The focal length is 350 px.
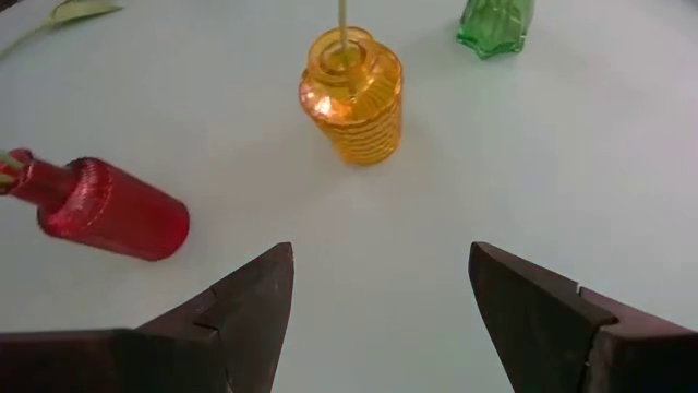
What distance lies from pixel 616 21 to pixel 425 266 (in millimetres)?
270

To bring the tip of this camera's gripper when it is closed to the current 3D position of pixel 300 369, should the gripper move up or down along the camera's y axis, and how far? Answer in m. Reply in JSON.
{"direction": "down", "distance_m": 0.105}

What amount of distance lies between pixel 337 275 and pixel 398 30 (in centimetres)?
23.9

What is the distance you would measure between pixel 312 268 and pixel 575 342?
0.227 metres

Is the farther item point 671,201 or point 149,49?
point 149,49

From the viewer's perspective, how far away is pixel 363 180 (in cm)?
29.4

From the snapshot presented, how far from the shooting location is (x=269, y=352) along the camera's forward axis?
8.2 cm

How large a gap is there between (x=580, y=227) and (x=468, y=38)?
7.19 inches

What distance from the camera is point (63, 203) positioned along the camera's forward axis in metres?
0.215

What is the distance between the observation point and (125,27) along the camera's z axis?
414 mm

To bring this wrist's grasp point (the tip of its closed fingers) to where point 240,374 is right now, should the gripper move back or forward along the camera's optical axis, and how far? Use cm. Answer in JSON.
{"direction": "back", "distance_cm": 4.4}

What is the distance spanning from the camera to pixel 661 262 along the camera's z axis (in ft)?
0.769

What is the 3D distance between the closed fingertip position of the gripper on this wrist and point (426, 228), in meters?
0.167

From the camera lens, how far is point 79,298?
0.989 ft

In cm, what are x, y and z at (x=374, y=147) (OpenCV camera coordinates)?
(1.4, -3.6, 26.5)

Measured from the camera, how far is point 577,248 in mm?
247

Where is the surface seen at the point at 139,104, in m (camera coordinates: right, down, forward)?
(-0.228, -0.096, 0.370)

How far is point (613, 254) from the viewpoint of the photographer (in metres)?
0.241

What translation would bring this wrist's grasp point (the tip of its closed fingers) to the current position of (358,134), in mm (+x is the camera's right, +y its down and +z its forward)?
(-9, -60, 131)

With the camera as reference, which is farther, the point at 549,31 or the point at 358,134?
the point at 549,31

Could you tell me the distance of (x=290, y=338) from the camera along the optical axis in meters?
0.260

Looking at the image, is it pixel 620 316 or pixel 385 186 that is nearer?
pixel 620 316

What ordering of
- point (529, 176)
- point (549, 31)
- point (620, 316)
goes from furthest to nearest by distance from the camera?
point (549, 31) > point (529, 176) > point (620, 316)

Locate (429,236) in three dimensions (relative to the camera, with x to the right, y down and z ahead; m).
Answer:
(0.055, 0.030, 0.268)

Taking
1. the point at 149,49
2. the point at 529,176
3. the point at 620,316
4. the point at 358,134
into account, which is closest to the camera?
the point at 620,316

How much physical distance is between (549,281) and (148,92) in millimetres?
415

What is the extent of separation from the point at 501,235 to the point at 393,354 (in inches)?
4.52
